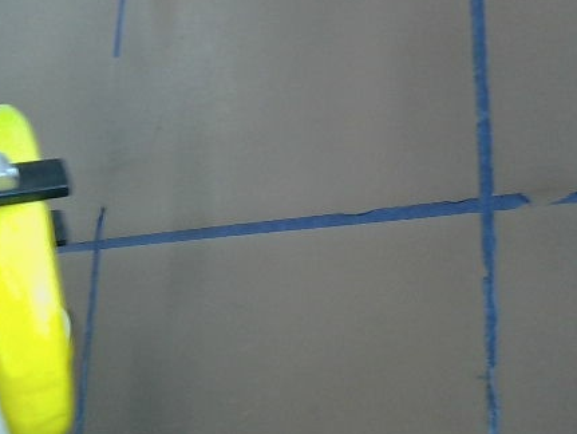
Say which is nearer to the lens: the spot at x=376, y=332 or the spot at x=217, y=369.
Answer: spot at x=376, y=332
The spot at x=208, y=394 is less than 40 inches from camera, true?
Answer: yep
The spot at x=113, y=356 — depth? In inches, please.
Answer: 23.4
